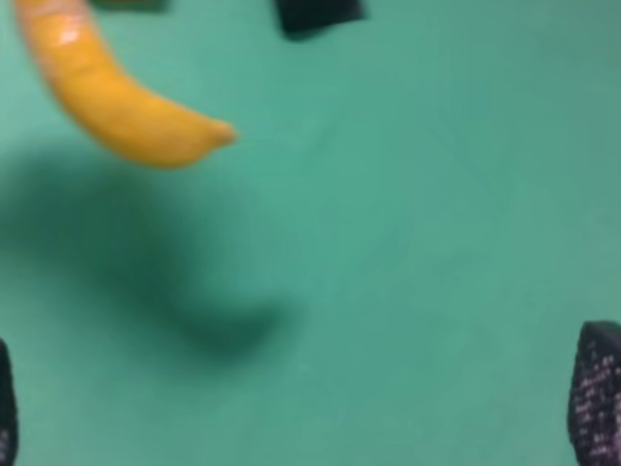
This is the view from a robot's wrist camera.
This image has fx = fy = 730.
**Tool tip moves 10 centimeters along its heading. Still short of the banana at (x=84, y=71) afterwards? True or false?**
true

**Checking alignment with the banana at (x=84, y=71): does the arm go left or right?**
left

